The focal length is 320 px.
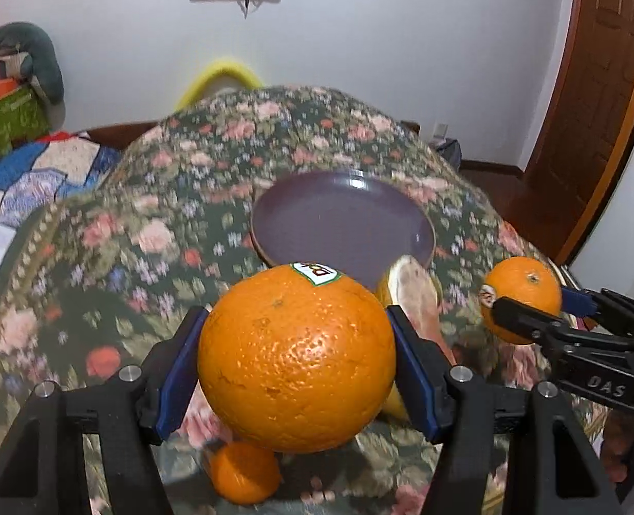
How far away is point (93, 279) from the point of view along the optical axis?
0.754ft

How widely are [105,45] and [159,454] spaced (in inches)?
63.32

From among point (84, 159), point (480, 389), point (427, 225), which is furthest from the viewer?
point (84, 159)

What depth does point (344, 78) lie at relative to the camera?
138.3 cm

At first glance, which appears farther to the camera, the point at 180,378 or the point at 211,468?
the point at 211,468

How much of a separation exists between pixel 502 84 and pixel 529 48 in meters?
0.36

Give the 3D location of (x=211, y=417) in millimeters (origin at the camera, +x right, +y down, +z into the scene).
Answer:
(-62, 100, 168)

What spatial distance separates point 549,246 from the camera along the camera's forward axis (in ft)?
4.81

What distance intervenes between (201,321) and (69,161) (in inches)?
36.13

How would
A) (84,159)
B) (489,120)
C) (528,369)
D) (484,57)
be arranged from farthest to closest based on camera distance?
(489,120) > (484,57) > (84,159) > (528,369)

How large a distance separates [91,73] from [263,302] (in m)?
1.66

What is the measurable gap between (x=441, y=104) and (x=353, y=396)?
1.90m

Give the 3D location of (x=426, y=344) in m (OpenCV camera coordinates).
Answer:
(0.033, 0.026, 0.089)

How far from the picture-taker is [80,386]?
0.520ft

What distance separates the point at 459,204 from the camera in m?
0.42

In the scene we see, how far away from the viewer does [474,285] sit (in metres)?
0.29

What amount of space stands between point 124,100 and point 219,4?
645 mm

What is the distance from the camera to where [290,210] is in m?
0.34

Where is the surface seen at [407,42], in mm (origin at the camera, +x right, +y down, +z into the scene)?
(483, -1072, 1288)

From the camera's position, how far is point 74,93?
1057 millimetres

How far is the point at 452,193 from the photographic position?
0.44m

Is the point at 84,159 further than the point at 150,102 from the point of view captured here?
No
